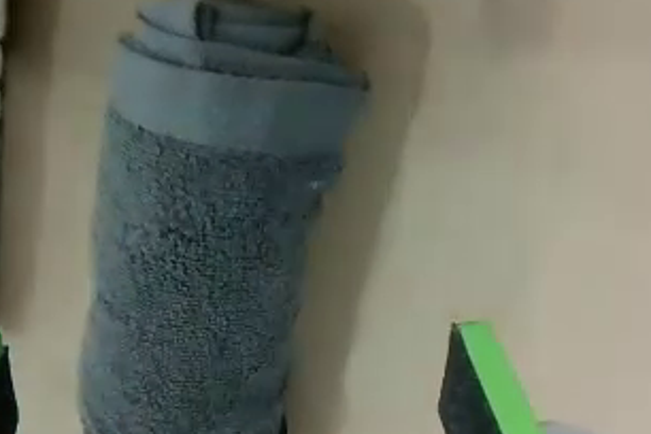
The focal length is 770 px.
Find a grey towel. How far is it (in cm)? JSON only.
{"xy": [232, 107], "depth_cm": 21.5}
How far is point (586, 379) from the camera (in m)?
0.25
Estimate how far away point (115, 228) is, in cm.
23.9
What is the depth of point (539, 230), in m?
0.25
